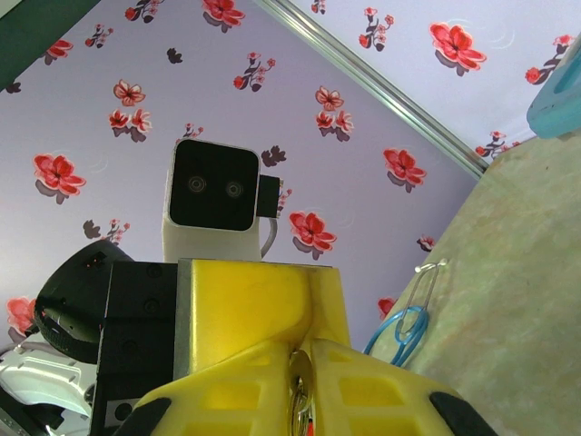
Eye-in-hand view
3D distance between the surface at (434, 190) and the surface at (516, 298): 46 centimeters
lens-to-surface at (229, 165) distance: 17 centimeters
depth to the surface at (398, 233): 82 centimeters
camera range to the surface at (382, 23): 72 centimeters
